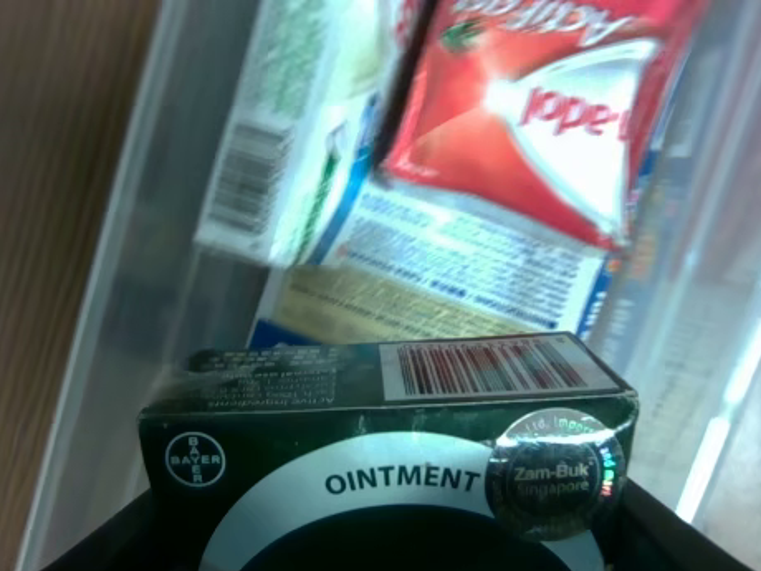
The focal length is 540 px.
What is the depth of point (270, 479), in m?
0.068
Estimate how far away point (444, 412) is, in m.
0.066
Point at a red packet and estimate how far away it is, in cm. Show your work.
Location: (545, 73)
Endpoints: (425, 46), (654, 124)
Apparent span = sqrt((654 - 425)**2 + (124 - 46)**2) = 242 px
True span ~ 5.8 cm
Distance = focal length * true span / apparent span = 540 * 5.8 / 242 = 12.9 cm
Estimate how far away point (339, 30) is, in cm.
12.4
